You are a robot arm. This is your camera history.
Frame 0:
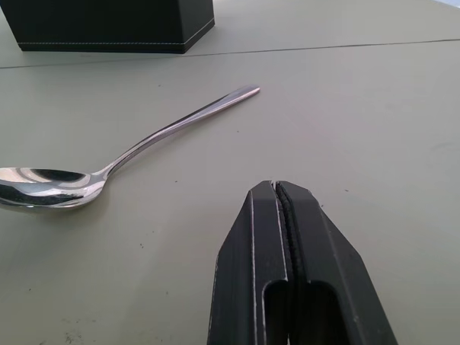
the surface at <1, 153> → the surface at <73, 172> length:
0.06 meters
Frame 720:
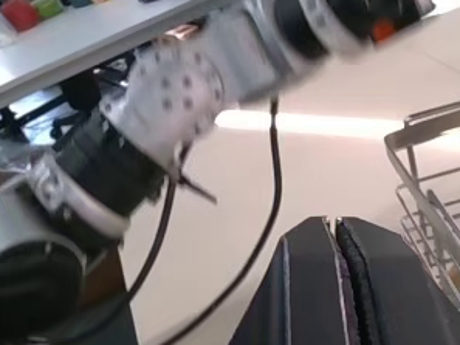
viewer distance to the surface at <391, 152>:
0.30 meters
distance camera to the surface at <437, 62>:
0.69 meters
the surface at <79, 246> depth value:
0.35 meters
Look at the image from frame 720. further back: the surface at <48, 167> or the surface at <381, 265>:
the surface at <48, 167>
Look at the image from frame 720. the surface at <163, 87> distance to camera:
0.34 meters
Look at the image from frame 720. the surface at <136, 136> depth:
0.34 meters
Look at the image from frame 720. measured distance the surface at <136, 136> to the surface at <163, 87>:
0.03 meters
